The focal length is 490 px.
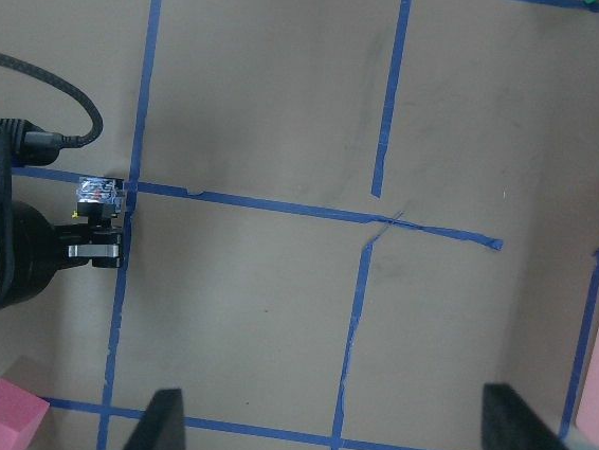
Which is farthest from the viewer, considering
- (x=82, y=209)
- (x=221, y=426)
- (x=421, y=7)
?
(x=221, y=426)

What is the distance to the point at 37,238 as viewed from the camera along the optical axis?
13.15 inches

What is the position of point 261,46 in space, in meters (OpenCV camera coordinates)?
(-0.037, -0.176, 0.480)

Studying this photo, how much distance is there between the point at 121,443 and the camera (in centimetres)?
51.5

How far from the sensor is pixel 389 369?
512 millimetres

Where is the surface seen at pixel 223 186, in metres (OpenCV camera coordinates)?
(-0.076, -0.038, 0.493)

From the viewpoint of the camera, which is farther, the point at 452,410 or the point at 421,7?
the point at 452,410

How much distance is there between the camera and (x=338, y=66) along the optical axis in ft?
1.586

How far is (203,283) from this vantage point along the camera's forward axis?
0.501 m

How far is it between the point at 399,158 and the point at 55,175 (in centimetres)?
34.6

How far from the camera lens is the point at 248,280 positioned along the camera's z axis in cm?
50.2

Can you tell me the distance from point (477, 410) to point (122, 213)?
42.0 centimetres

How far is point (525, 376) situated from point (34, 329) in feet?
1.678

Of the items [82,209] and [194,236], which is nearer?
[82,209]

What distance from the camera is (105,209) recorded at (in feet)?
1.500

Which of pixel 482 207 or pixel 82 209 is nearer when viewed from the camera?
pixel 82 209

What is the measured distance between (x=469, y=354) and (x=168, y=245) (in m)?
0.329

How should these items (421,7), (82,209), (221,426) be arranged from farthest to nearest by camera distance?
(221,426), (421,7), (82,209)

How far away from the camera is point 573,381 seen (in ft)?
1.693

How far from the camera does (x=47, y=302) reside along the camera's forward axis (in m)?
0.500

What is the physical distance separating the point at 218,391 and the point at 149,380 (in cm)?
7.2

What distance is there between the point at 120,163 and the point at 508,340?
436 millimetres

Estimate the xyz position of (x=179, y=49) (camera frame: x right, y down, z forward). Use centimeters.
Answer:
(-11.8, -17.3, 48.0)
